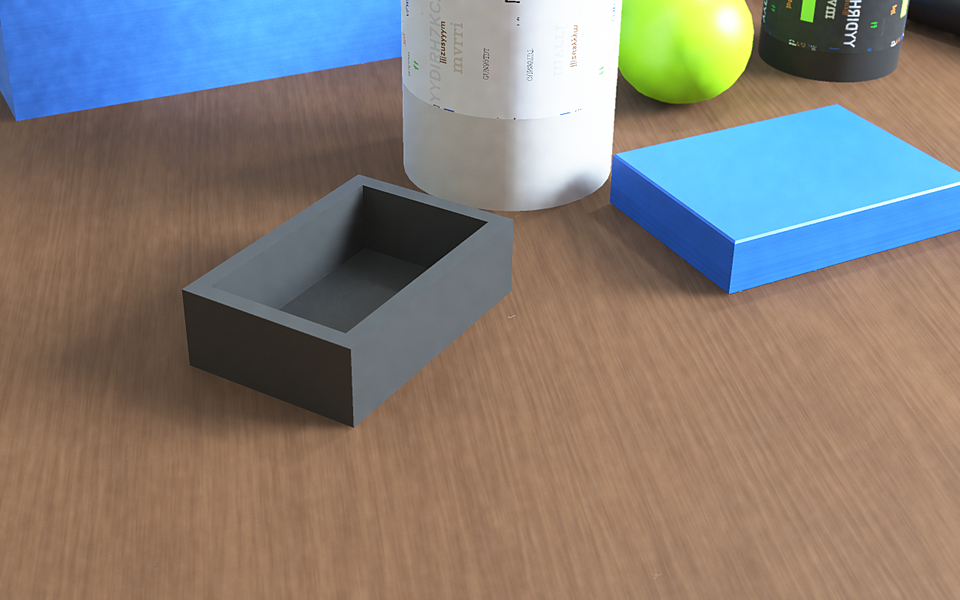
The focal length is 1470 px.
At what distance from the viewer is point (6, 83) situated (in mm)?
661

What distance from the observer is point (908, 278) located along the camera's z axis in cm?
54.8

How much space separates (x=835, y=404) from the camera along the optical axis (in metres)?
0.478

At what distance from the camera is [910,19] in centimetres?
77.3

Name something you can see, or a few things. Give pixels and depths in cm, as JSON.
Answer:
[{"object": "box", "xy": [785, 196], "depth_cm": 55.5}]

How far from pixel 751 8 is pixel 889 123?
0.154 metres

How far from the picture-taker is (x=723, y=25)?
2.126ft

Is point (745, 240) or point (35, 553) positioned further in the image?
point (745, 240)

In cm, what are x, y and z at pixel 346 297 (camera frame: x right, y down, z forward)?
(-4.7, -0.1, 52.5)

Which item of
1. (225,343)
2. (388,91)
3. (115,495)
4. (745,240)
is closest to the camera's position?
(115,495)

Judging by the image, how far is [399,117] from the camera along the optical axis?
66.7 centimetres

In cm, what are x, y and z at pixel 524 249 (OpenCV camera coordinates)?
(1.7, -1.9, 56.3)

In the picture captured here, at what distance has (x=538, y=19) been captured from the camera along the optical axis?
1.802 feet

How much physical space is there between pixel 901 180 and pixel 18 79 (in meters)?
0.378

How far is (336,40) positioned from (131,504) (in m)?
0.337

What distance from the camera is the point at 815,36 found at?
0.700m

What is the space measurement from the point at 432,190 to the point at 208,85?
5.99 inches
